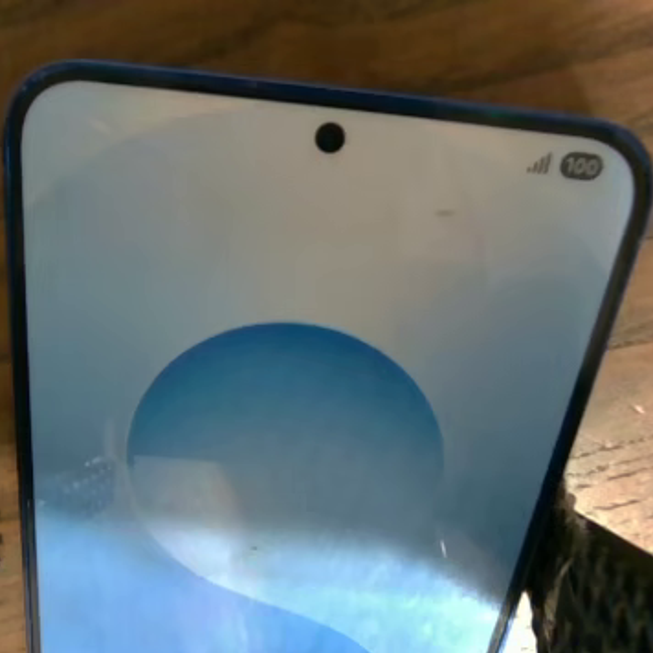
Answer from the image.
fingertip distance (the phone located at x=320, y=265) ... 0.047 m
